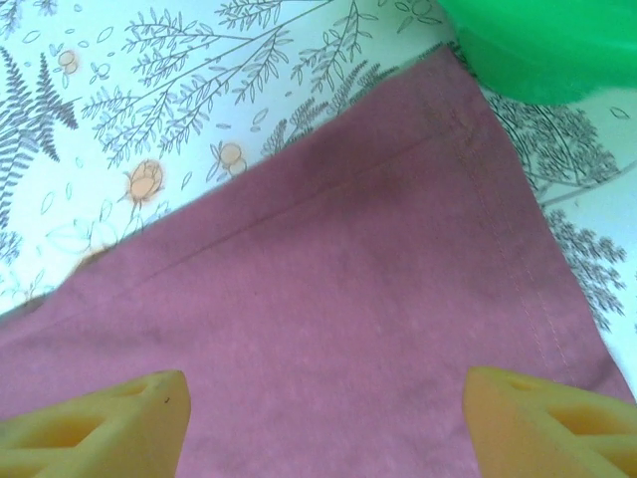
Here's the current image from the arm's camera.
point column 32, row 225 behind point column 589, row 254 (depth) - 5 centimetres
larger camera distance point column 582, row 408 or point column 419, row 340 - point column 419, row 340
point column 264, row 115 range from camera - 18 centimetres
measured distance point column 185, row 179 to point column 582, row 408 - 17 centimetres
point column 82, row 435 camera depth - 7 centimetres
